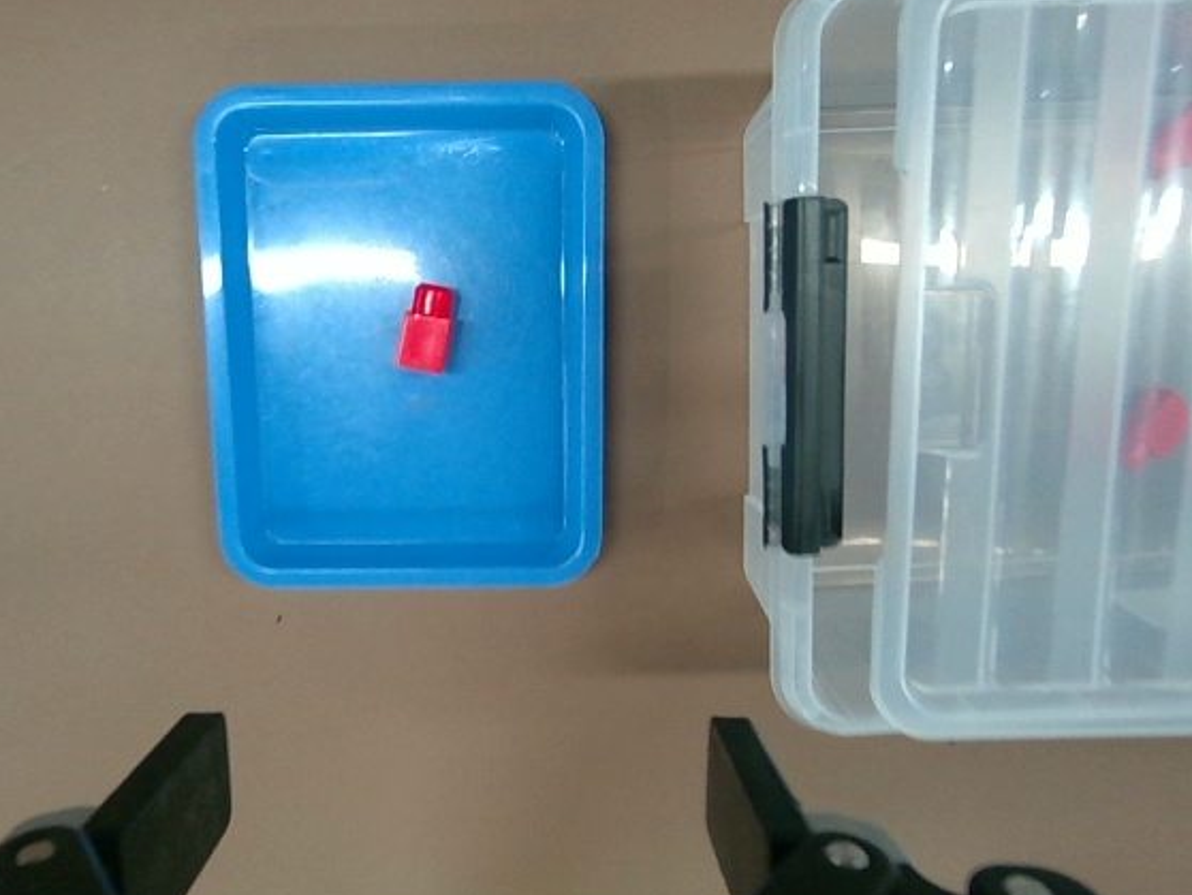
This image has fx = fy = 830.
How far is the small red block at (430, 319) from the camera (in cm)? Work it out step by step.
True span ≈ 5.9 cm
Edges: (420, 372), (437, 284)
Apparent span = √((437 - 420)² + (372 - 284)²) = 90 px
Distance = focal length × true span / apparent span = 830 × 5.9 / 90 = 54.4 cm
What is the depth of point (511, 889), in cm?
64.6
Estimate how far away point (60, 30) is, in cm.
54.1
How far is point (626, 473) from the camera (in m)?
0.592
